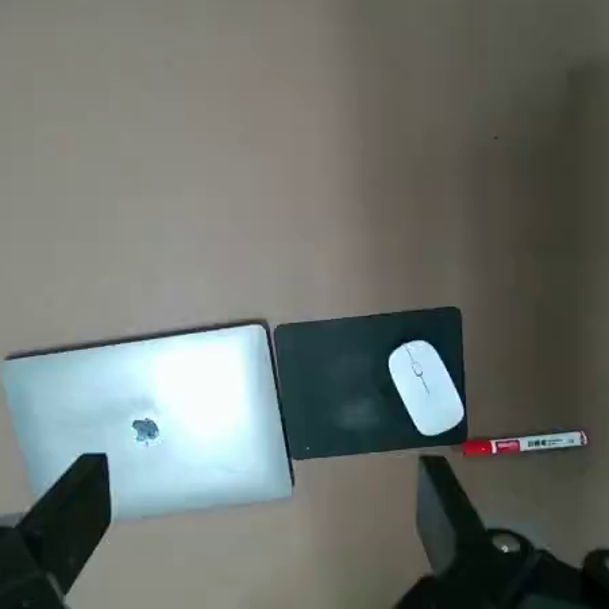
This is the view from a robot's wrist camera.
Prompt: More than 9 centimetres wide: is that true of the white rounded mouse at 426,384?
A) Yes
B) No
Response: B)

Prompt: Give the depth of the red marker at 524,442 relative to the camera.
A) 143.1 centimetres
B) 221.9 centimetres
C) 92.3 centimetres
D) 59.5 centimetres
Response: D)

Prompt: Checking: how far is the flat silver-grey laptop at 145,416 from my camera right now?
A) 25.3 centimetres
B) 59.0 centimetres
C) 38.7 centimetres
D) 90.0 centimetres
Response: B)

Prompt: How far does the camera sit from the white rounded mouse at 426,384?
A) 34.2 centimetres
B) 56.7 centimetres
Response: B)

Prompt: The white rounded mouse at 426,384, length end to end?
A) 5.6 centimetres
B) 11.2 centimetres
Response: B)

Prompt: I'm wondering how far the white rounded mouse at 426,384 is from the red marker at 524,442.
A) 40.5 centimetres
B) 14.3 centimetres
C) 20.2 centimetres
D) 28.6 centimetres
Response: B)

